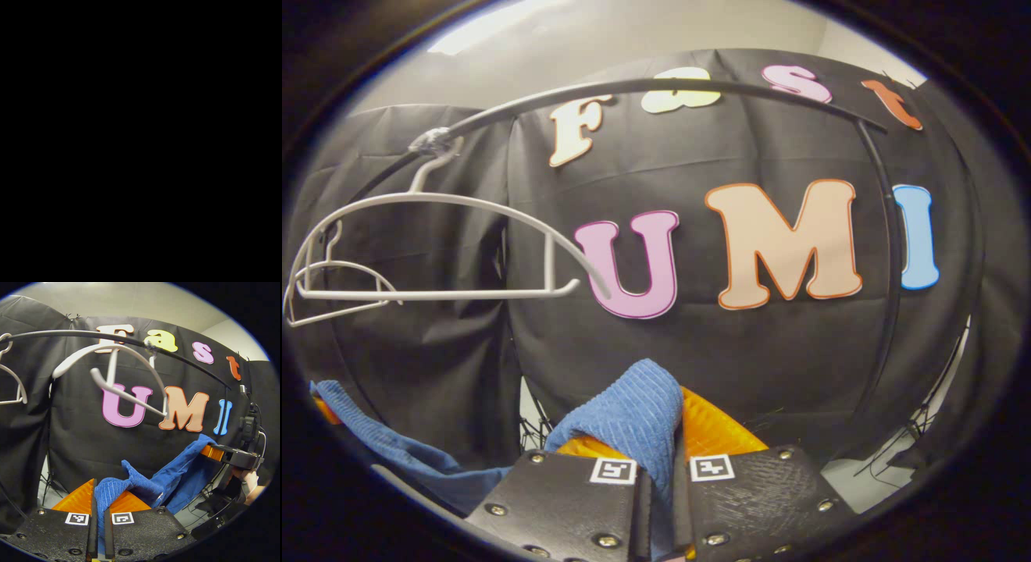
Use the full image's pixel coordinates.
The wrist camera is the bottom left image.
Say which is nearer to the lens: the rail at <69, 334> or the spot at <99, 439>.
rail at <69, 334>

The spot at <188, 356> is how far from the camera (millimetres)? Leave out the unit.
708

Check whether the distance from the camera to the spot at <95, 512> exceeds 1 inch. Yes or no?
yes

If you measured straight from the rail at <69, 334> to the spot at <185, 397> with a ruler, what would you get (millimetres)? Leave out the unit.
707

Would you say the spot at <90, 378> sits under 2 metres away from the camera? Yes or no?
yes

